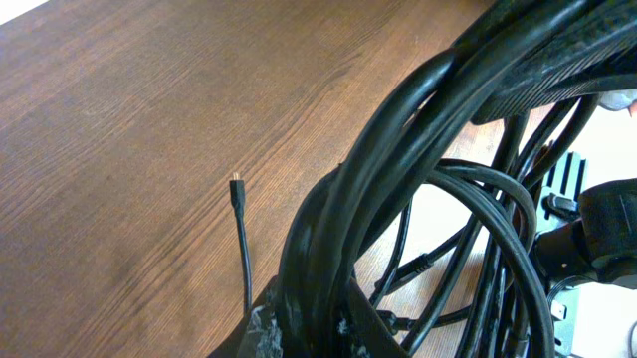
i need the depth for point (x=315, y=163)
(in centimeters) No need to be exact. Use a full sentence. The camera is separated from point (x=315, y=163) by 42 cm.
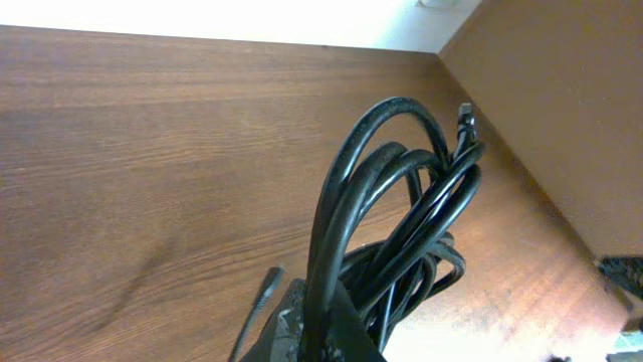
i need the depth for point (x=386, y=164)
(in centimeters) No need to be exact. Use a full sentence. The camera is separated from point (x=386, y=164) by 10 cm.
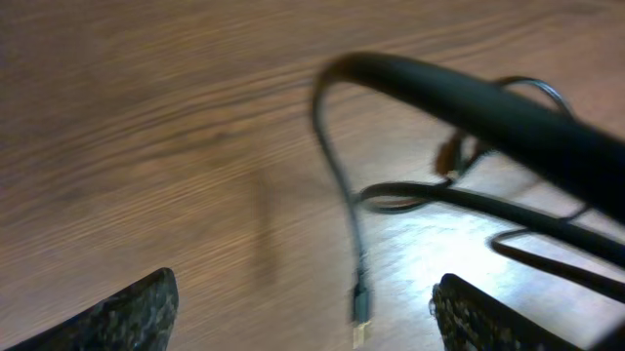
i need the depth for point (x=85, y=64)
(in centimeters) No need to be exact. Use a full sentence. The camera is separated from point (x=85, y=64) by 19 cm.
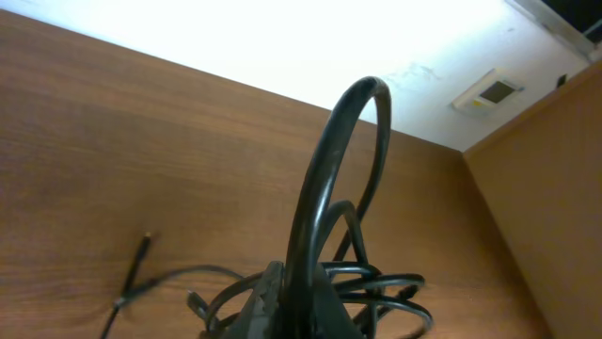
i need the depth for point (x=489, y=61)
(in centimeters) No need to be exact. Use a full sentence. The camera is separated from point (x=489, y=61) by 69 cm.
